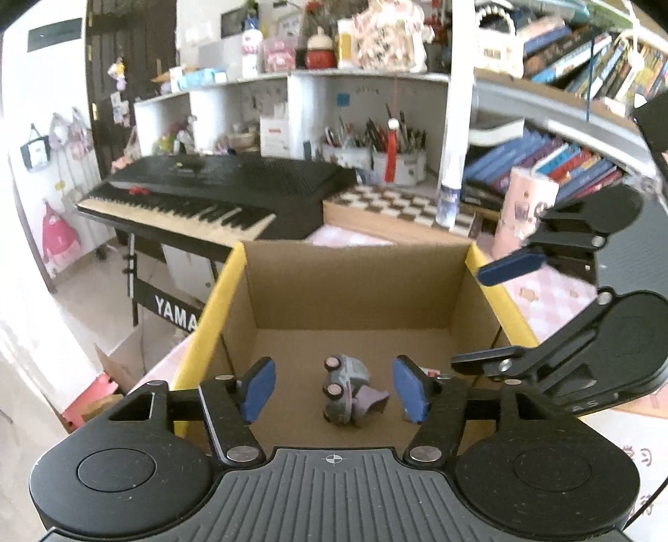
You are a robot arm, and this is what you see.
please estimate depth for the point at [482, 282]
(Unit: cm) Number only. 20.9
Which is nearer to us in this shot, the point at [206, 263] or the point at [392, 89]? point at [392, 89]
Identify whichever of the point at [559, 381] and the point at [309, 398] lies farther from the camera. point at [309, 398]
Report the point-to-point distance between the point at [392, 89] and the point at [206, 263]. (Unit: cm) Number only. 91.1
